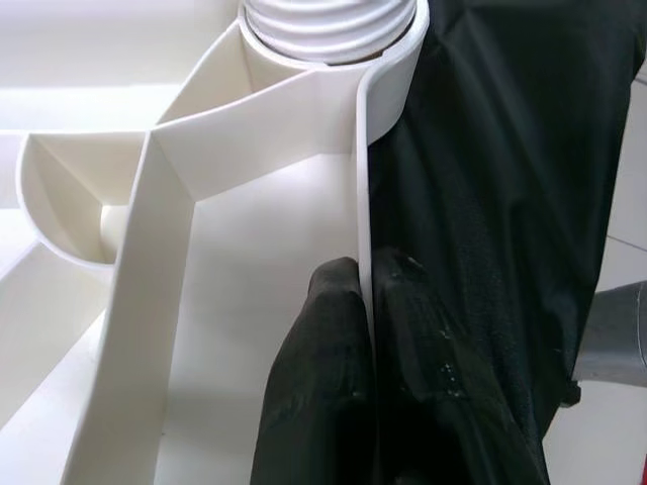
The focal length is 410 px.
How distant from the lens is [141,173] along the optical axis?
0.386 ft

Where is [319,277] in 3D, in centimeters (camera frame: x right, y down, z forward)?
(-0.1, 0.6, 7.9)

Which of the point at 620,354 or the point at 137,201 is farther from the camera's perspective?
the point at 620,354

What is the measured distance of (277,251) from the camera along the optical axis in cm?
14.0

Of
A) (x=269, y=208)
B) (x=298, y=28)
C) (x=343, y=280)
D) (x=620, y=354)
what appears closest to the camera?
(x=343, y=280)

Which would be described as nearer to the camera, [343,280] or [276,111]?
[343,280]

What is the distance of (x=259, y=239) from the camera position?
14.3cm

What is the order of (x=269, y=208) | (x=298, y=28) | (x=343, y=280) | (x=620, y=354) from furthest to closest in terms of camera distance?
(x=620, y=354), (x=269, y=208), (x=298, y=28), (x=343, y=280)

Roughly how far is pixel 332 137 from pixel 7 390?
0.130 meters

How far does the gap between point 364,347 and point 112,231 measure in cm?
12.1

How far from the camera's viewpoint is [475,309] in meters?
0.125

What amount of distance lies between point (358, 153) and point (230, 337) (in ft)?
0.229

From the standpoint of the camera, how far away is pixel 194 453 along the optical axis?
0.375 feet

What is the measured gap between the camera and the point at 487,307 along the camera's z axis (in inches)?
4.89

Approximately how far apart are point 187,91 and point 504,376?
0.453ft

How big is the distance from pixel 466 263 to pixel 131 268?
0.329 feet

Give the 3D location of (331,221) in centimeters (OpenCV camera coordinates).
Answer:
(0.2, -0.8, 14.1)

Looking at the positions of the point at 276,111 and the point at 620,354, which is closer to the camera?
the point at 276,111

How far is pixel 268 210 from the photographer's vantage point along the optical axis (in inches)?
5.80

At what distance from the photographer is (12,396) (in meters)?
0.124

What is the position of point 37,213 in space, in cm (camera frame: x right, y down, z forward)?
(-8.9, -1.0, 12.5)

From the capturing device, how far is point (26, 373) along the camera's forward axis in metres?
0.125
